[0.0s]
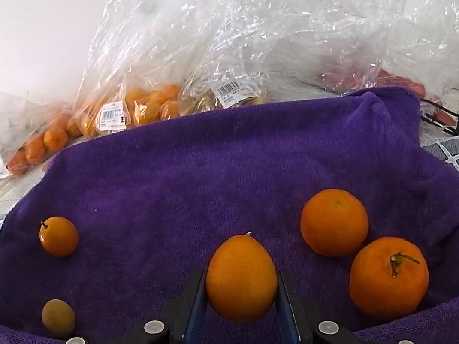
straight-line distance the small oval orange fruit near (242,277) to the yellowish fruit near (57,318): 4.6 in
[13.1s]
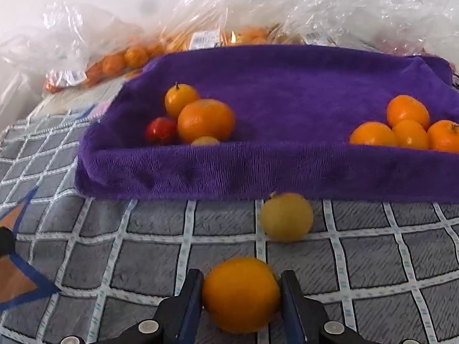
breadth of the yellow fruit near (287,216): 1.1 in
